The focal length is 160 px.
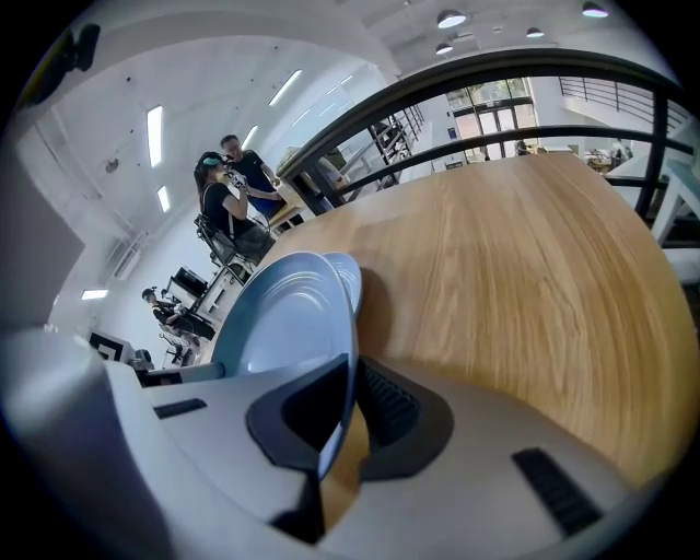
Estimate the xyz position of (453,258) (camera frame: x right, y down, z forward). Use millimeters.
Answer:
(133, -22, 206)

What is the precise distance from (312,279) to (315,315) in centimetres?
3.7

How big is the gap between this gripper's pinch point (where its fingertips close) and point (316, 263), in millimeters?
88

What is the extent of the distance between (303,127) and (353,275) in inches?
215.57

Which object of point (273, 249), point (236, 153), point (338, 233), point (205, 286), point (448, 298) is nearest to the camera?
point (448, 298)

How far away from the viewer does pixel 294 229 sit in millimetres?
751

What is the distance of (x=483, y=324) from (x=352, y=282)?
0.583 feet

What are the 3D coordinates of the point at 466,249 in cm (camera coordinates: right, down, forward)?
(15.3, -3.4, 20.1)

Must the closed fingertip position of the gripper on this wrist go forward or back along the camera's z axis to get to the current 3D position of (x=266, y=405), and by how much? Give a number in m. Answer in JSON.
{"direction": "back", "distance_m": 0.057}

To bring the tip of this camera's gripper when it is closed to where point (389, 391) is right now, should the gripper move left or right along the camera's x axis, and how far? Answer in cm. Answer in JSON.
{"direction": "right", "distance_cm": 2.4}

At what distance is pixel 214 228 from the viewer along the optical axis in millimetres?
912

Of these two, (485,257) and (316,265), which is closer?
(316,265)

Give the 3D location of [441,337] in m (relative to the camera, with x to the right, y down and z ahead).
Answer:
(0.091, 0.067, 0.157)

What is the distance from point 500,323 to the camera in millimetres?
129

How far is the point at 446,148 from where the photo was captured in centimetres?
39.7

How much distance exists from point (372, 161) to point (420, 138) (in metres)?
2.605

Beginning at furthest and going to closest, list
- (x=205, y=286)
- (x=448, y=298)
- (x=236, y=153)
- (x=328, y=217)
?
(x=205, y=286)
(x=236, y=153)
(x=328, y=217)
(x=448, y=298)

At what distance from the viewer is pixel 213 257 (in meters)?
3.798

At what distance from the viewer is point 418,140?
289.0cm

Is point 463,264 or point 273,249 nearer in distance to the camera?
point 463,264

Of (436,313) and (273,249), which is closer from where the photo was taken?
(436,313)

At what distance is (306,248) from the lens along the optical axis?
0.506 meters

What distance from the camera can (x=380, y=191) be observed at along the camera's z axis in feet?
1.556

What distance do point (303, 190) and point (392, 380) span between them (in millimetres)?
853

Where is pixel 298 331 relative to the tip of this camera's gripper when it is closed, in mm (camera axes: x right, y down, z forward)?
(-52, 5, 48)

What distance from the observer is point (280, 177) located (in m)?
0.672

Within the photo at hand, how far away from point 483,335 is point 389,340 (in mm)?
104
